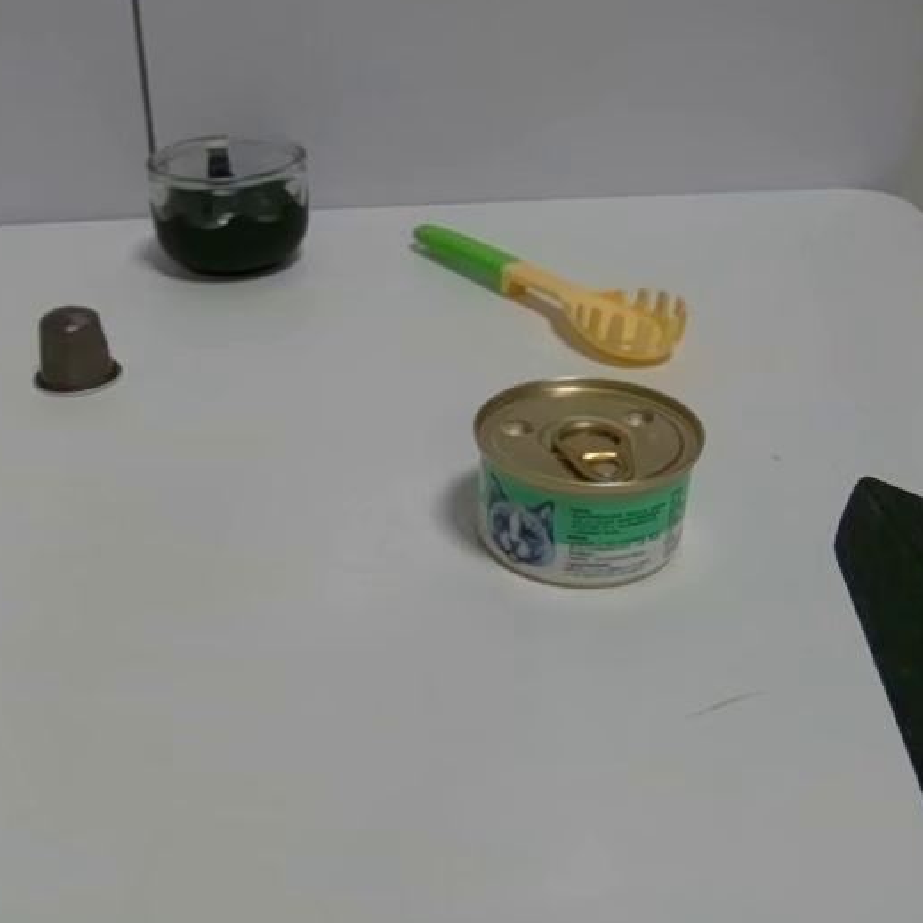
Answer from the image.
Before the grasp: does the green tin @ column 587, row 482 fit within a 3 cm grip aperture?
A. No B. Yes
A

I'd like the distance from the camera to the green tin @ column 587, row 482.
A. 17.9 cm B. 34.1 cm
B

